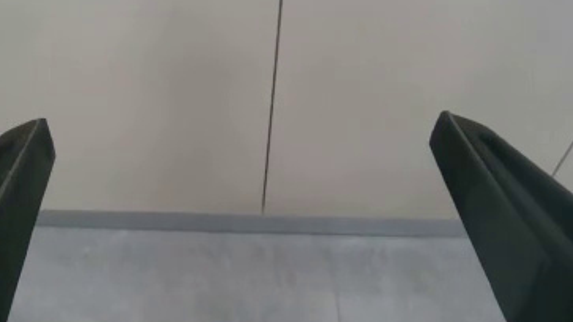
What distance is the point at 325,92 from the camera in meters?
0.644

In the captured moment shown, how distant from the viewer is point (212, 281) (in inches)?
32.17

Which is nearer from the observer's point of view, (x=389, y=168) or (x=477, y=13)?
(x=477, y=13)

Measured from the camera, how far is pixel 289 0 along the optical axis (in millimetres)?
554

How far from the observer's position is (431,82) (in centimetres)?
64.7

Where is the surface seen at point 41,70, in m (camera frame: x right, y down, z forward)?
(-0.297, -0.110, 0.582)

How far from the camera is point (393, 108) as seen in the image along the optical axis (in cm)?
66.9

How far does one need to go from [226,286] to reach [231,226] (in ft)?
0.357

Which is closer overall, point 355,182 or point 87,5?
point 87,5

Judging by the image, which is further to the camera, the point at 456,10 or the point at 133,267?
the point at 133,267

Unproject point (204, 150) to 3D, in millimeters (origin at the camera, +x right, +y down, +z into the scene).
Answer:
(-115, -14, 693)

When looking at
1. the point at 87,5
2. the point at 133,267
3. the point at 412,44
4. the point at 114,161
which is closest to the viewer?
the point at 87,5

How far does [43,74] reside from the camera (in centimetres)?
58.5

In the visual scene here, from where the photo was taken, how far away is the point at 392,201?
0.793m

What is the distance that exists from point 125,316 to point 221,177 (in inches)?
10.36

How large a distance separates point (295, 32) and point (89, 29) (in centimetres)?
23.4

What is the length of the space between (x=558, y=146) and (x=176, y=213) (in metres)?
0.559

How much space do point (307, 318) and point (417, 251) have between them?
9.21 inches

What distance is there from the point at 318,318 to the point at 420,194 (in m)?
0.240

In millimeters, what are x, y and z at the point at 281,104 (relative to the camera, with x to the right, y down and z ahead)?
(-10, -70, 651)

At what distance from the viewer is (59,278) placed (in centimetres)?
78.0

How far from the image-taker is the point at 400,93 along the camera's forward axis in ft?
2.146

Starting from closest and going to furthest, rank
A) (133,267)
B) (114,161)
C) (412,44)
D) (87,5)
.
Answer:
(87,5), (412,44), (114,161), (133,267)
